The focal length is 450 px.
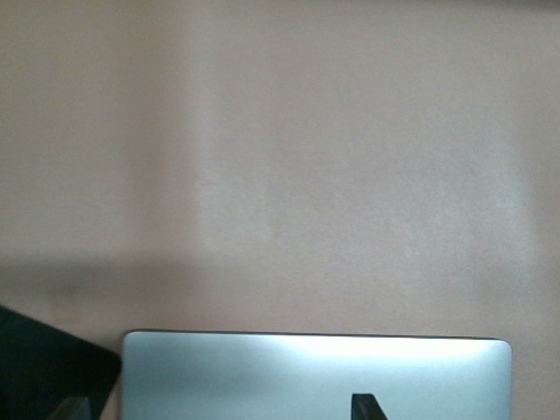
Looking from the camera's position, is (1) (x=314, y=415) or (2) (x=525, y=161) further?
(2) (x=525, y=161)

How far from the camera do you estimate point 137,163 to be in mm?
347

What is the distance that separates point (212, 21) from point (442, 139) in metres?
0.21

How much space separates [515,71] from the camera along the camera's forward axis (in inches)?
15.02

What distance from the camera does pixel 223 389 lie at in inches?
13.06

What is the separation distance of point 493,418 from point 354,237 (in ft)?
0.59

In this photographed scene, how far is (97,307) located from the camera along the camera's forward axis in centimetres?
33.5

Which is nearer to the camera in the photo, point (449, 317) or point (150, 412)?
point (150, 412)

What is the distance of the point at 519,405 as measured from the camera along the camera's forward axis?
1.180ft

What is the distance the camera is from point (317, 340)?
1.123 feet

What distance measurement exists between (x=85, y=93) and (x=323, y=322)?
26.2 centimetres

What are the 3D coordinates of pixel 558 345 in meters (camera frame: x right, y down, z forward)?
(0.225, 0.110, 0.366)

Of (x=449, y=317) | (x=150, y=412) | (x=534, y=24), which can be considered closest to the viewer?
(x=150, y=412)

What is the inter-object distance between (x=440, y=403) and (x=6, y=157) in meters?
0.39

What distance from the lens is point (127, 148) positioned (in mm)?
347

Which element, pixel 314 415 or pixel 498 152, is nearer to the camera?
pixel 314 415

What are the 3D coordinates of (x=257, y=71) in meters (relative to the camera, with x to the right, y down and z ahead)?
(-0.019, -0.111, 0.362)

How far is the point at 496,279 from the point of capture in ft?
1.20

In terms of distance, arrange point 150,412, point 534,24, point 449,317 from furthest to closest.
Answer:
point 534,24 → point 449,317 → point 150,412

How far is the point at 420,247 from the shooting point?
1.189 ft

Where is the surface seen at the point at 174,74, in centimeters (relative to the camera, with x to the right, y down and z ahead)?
(-8.4, -10.8, 35.5)

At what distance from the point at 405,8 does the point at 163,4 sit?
19.7 cm

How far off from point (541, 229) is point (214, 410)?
29.9 cm
